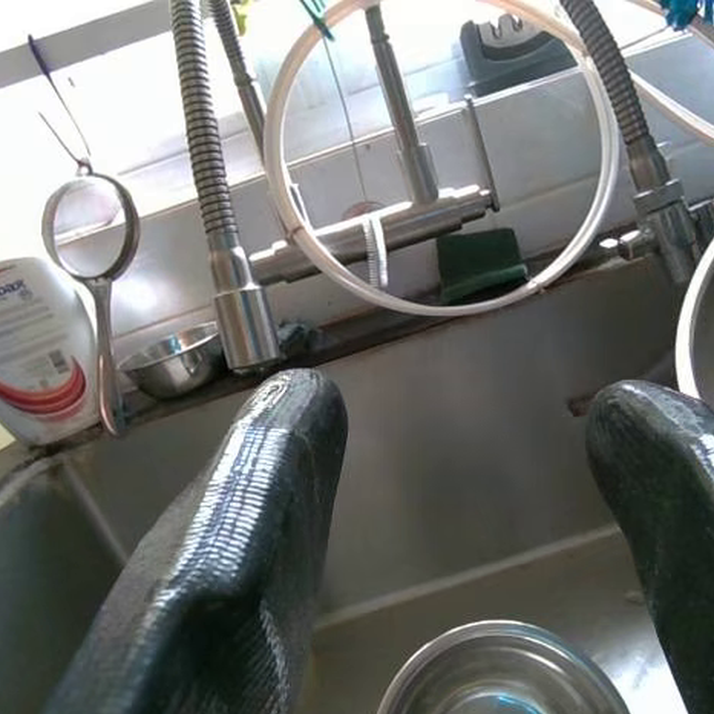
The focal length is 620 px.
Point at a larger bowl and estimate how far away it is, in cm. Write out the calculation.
Pixel: (495, 681)
Endpoints: (394, 677), (609, 677)
Span in the image = 609 - 394 = 215 px
True span ≈ 12.5 cm
Distance from the camera = focal length × true span / span in the image = 620 × 12.5 / 215 = 36.0 cm
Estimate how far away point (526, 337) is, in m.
0.457
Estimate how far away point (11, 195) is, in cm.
44.8
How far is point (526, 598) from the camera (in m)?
0.487
